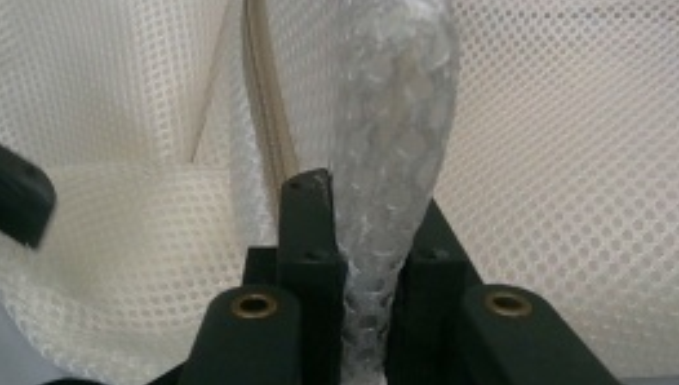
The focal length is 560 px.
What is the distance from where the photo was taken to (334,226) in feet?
0.285

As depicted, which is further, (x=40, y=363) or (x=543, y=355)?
(x=40, y=363)

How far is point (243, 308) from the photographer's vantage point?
0.240ft

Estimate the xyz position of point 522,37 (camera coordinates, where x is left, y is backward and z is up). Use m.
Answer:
(-0.079, -0.247, 0.067)

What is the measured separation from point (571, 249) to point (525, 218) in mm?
18

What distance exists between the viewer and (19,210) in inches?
5.87

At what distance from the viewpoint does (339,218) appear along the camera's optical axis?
84 millimetres

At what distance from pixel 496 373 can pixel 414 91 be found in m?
0.034

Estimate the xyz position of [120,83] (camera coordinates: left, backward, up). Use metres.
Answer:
(0.088, -0.221, 0.043)

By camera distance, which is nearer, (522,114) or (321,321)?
(321,321)

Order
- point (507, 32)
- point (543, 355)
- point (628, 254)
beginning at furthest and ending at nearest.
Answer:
1. point (507, 32)
2. point (628, 254)
3. point (543, 355)

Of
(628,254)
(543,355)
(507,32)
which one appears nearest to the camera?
(543,355)

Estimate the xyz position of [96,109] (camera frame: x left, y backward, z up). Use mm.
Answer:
(97, -220, 33)

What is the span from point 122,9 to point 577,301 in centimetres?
20.1

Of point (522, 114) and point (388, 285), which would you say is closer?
point (388, 285)

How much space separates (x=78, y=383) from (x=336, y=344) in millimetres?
35

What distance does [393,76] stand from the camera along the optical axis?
6.9 centimetres

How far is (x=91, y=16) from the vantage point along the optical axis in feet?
0.735

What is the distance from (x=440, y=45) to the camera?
2.71 inches

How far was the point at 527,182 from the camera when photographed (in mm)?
200

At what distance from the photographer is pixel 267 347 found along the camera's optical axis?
0.210 ft

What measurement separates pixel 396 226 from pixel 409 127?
0.014m
